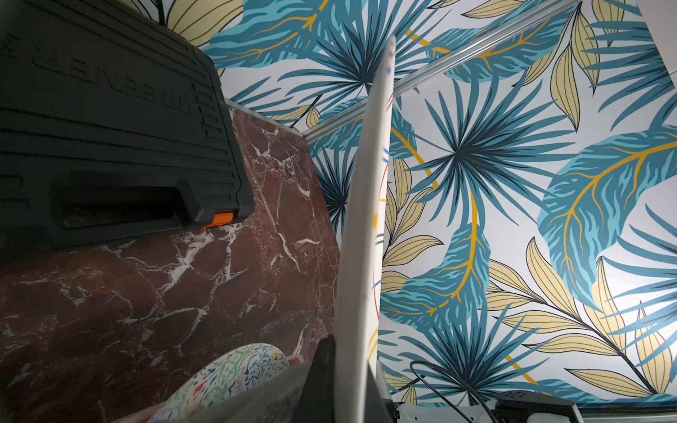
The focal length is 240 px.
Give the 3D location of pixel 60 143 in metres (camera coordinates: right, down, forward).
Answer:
(-0.238, -0.055, 0.207)

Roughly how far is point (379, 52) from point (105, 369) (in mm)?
745

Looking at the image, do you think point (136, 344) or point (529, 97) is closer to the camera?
point (136, 344)

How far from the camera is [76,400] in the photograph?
0.23 m

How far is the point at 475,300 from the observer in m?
0.76

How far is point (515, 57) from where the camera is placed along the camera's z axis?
68.0 centimetres

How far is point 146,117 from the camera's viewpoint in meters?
0.28

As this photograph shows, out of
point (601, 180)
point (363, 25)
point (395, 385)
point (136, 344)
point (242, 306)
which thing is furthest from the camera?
point (395, 385)

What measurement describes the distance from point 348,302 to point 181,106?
374 mm

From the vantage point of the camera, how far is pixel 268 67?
533 millimetres

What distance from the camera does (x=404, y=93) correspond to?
2.623 ft

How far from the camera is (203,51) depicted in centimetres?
43.5

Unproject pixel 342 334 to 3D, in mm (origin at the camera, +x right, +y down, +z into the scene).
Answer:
(1, 35, 74)

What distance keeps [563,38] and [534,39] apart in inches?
2.44

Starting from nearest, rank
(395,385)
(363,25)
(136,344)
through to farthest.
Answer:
(136,344) < (363,25) < (395,385)

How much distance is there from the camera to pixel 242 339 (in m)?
0.40

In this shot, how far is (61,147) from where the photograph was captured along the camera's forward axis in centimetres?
20.7

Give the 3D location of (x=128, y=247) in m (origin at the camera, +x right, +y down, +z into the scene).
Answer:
(-0.257, 0.042, 0.296)

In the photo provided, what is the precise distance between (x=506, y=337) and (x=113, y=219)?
95.8cm

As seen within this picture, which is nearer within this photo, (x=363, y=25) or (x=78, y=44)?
(x=78, y=44)

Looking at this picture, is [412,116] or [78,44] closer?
[78,44]

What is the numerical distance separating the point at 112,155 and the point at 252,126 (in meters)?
0.39

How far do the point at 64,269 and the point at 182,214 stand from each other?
0.369ft
